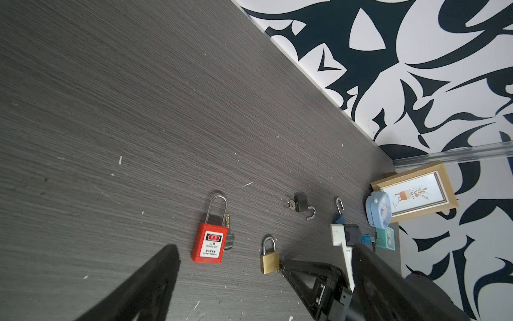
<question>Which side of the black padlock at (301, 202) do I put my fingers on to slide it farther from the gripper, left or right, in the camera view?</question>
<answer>left</answer>
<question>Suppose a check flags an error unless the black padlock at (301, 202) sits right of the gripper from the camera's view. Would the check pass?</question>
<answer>yes</answer>
